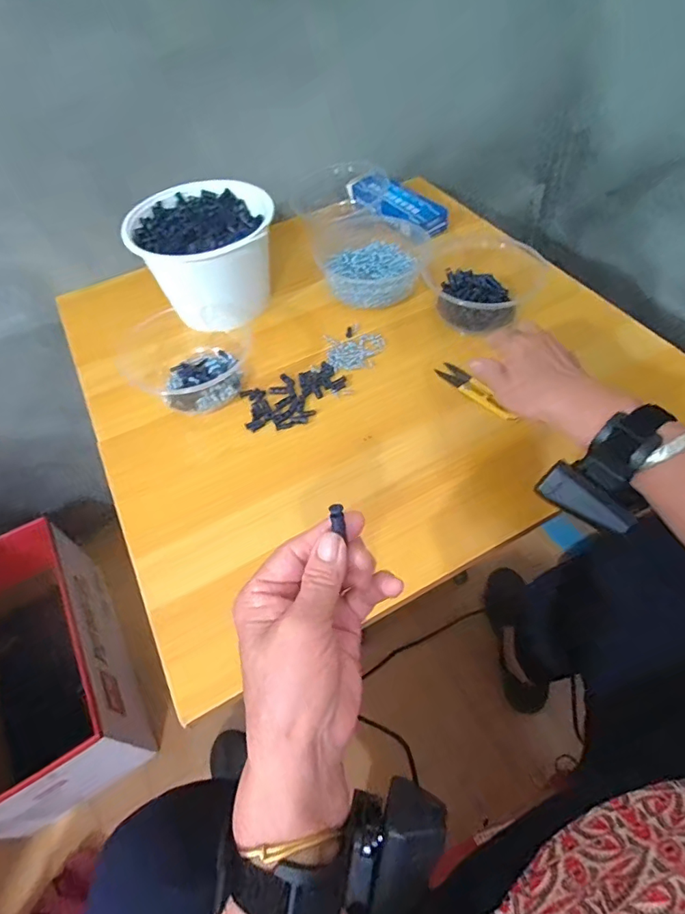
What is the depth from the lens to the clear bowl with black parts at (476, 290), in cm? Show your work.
Edge pixels: (420, 269), (547, 269)
Real size parallel to the image plane ≈ 15.2 cm
Size in pixels = 547 - 420 = 127 px
Focal length ≈ 490 px
Distance = focal length * real size / size in pixels = 490 * 15.2 / 127 = 58.6 cm
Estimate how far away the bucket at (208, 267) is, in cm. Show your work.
Edge pixels: (120, 235), (269, 235)
Real size parallel to the image plane ≈ 18.3 cm
Size in pixels = 269 - 120 = 149 px
Distance = focal length * real size / size in pixels = 490 * 18.3 / 149 = 60.2 cm
